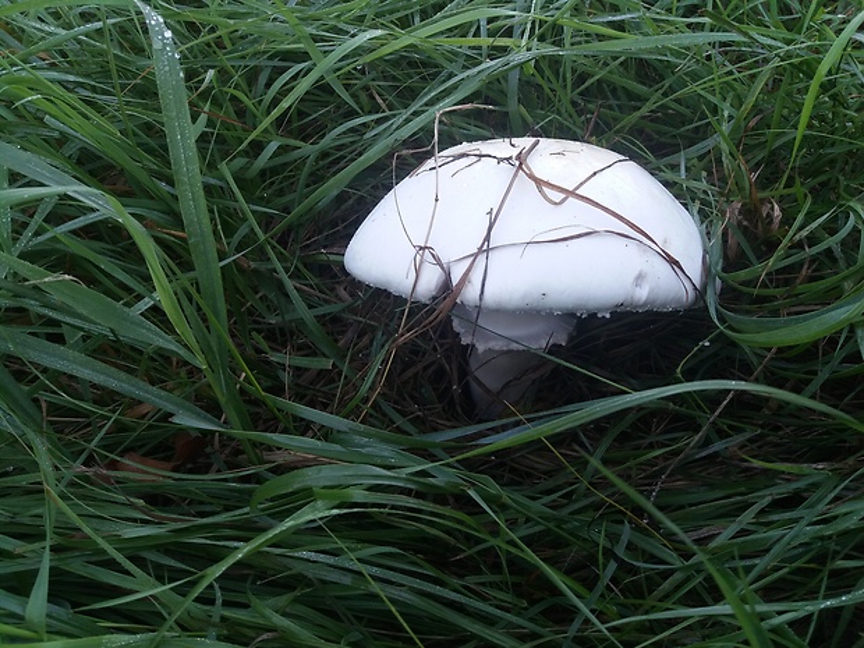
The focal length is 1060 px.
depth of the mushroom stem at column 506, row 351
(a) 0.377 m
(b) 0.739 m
a
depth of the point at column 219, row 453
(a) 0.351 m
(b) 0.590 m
a
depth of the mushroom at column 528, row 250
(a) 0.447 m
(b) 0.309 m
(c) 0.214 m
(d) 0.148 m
b
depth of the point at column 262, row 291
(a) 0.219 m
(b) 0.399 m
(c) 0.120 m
b
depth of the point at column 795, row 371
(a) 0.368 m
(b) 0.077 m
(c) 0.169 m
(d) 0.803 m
a
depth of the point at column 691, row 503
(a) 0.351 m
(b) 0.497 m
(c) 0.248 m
a
